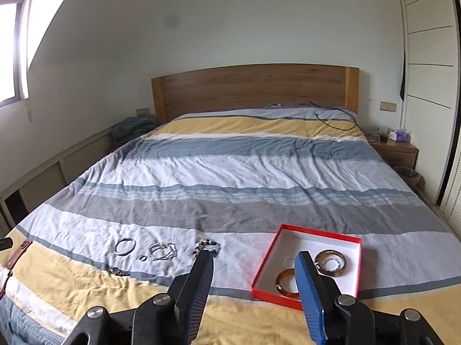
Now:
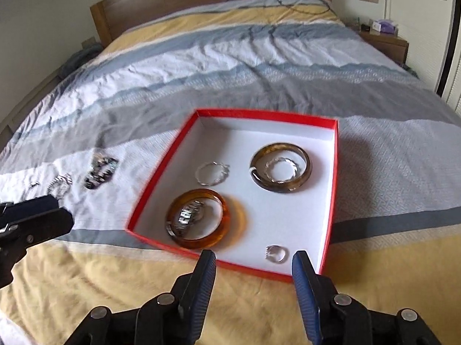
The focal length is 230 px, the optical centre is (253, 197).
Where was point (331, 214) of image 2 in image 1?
[357, 285]
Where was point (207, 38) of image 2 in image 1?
[261, 146]
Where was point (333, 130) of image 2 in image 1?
[358, 244]
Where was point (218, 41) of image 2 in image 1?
[271, 154]
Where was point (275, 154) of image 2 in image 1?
[327, 256]
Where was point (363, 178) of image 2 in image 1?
[372, 270]
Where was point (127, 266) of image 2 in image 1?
[243, 309]
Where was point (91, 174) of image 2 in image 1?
[196, 248]
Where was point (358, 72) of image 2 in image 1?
[375, 197]
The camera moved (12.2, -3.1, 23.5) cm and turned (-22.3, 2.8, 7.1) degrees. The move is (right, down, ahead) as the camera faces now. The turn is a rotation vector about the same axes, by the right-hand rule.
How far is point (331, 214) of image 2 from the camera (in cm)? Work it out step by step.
Match in image 1: (357, 285)
Lens distortion: too large to triangulate
Estimated depth ≈ 20.1 cm
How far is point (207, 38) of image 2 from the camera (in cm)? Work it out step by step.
Match in image 1: (261, 146)
Lens distortion: too large to triangulate
Estimated depth ≈ 79.4 cm
